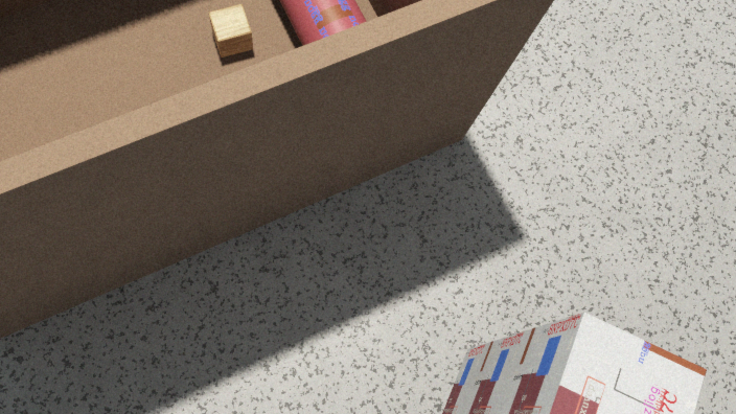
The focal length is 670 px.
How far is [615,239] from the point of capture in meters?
0.532

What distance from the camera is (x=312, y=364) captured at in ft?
1.567

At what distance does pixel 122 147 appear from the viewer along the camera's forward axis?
281 mm

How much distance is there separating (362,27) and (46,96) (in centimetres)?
31.9

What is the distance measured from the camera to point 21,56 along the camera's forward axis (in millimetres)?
515

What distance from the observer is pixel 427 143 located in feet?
1.651

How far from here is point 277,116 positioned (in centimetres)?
32.8

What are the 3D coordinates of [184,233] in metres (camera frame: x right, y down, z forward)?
(-0.120, 0.018, 0.431)

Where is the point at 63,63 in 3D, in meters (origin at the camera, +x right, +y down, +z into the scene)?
(-0.243, -0.115, 0.517)

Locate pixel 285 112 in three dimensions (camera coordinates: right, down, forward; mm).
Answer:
(-41, -47, 328)

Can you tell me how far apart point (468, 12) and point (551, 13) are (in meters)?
0.298

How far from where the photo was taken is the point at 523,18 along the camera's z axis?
1.181 ft

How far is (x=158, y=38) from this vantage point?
1.749 ft

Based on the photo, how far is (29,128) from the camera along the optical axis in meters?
0.499
